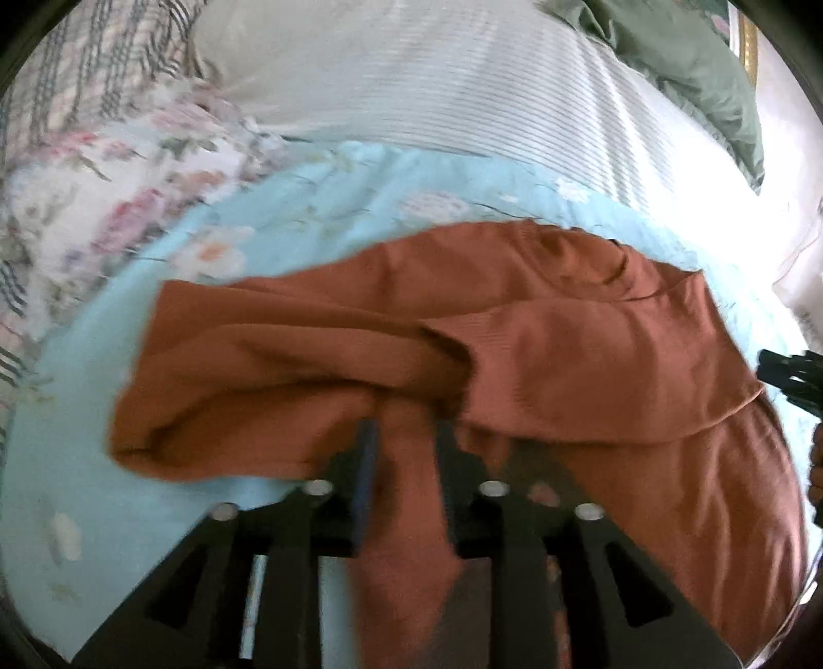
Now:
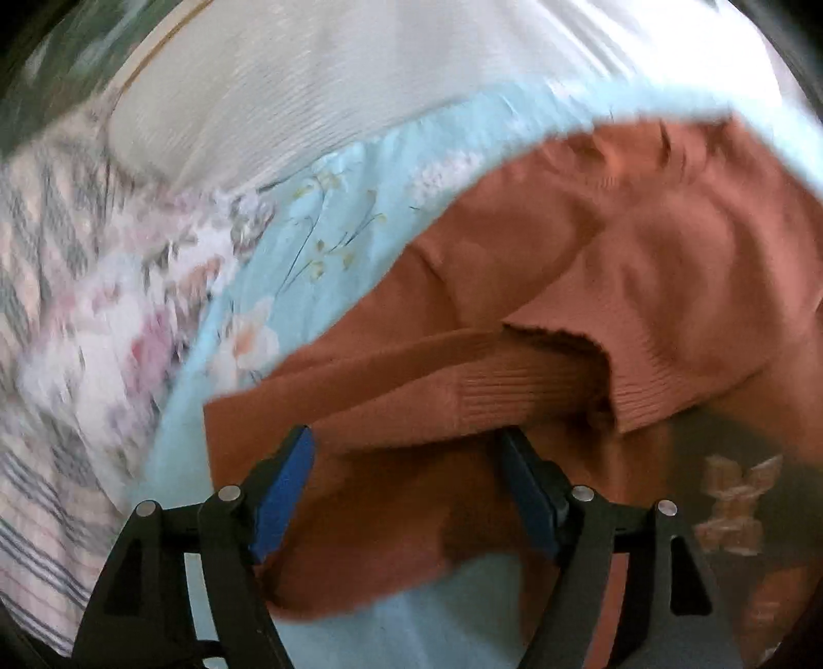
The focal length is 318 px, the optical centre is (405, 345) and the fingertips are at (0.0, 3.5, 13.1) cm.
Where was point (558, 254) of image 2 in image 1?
[482, 300]
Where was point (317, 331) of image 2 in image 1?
[279, 271]
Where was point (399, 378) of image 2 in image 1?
[328, 323]
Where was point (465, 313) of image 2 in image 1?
[395, 306]
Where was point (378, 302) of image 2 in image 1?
[336, 272]
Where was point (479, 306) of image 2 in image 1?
[408, 306]
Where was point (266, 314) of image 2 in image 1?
[241, 240]
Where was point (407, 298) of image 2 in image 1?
[359, 279]
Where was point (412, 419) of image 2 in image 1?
[325, 352]
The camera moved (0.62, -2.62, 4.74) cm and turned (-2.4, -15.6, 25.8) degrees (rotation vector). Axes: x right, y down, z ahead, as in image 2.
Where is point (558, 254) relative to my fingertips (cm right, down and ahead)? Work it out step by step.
Same point in image 1: (482, 300)
Lens distortion: too large to triangulate
Depth by eye ~ 15.6 cm
Right of the camera ~ 8.5 cm
Down from the camera ~ -5.0 cm
Offset = (right, down, depth) - fingertips = (8.5, -5.0, 15.6) - (0.0, 3.5, 13.1) = (8.5, -8.5, 2.5) cm
Would the fingertips close on that exact spot? no
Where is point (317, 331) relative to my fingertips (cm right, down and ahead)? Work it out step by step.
Same point in image 1: (279, 271)
Lens distortion: too large to triangulate
Depth by eye ~ 22.0 cm
Right of the camera = (x - centre x) * depth / focal length = (317 - 405) * 22.0 / 318 = -6.1 cm
Down from the camera = (y - centre y) * depth / focal length = (331 - 345) * 22.0 / 318 = -1.0 cm
Offset = (right, down, depth) - fingertips = (-6.1, -1.0, 22.0) - (0.0, 3.5, 13.1) = (-6.1, -4.5, 8.9) cm
Would the fingertips close on that exact spot? no
